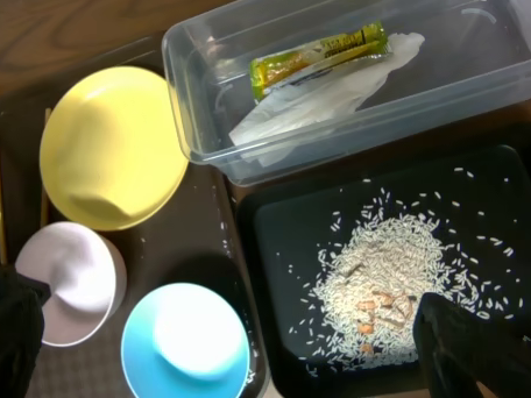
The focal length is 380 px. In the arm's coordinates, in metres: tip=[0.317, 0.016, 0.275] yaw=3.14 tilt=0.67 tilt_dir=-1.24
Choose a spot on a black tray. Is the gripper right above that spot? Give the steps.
Black tray: pixel (515, 153)
Spot straight below the gripper: (298, 279)
Error right in the image ≈ 0.196 m
Error up in the image ≈ 0.111 m
Image right, in the arm's axes = (cos(yaw), sin(yaw)) = (cos(3.14), sin(3.14)) = (-1.000, 0.002)
Image up, in the arm's axes = (-sin(yaw), cos(yaw)) = (-0.002, -1.000)
Move = error right · image right + error up · image up = 0.196 · (-1.000, 0.002) + 0.111 · (-0.002, -1.000) = (-0.196, -0.111) m
Target = tip + move = (0.317, 0.016) + (-0.196, -0.111) = (0.121, -0.095) m
Distance to move = √((-0.196)² + (-0.111)²) = 0.225 m
Lined up (within 0.02 m)? 0.225 ≥ 0.02, so no
